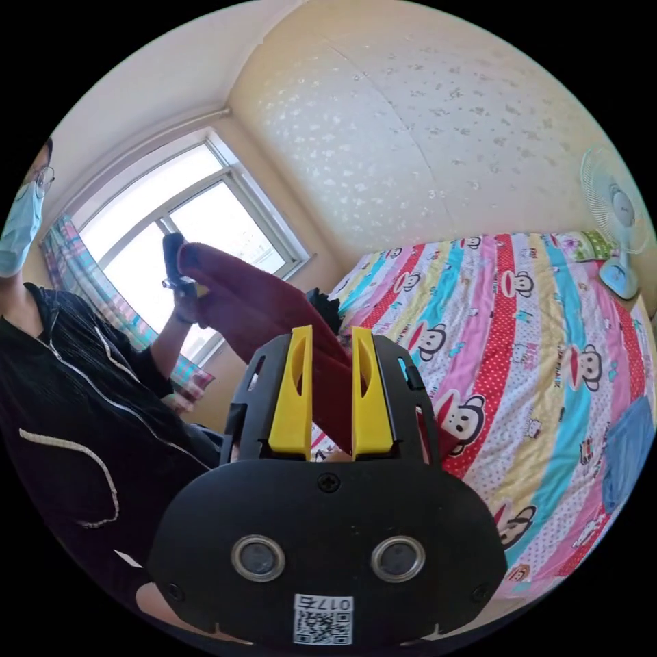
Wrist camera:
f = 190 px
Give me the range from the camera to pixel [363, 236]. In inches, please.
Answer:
Close to 68.3in.
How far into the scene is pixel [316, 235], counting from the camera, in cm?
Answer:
Close to 200.9cm.
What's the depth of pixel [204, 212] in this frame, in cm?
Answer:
Pixel [204, 212] sits about 149.6cm away.
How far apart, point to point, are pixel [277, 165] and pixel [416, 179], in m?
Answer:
Somewhere around 1.492m.
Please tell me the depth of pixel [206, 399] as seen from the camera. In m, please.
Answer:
1.571m from the camera.
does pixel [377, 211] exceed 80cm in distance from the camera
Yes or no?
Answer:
yes
